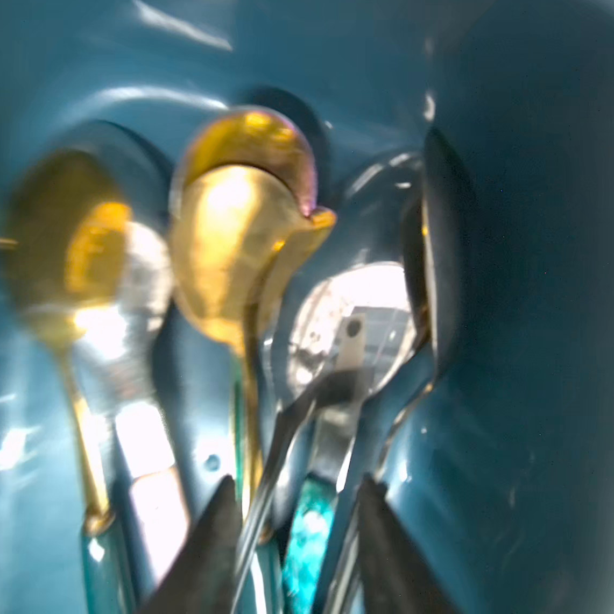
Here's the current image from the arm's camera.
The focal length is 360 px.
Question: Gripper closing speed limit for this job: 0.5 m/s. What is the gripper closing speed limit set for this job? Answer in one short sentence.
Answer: The gripper closing speed limit is 0.5 m/s.

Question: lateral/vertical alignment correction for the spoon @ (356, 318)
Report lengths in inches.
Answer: 0.7 inches to the right, then 1.5 inches up

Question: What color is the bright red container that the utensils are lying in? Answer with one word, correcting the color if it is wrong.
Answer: Blue

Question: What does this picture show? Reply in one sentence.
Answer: Several shiny gold and silver spoons, some with colored handles, lie in a blue container, with dark gripper tips at the bottom edge.

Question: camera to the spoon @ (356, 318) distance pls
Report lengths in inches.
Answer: 3.8 inches

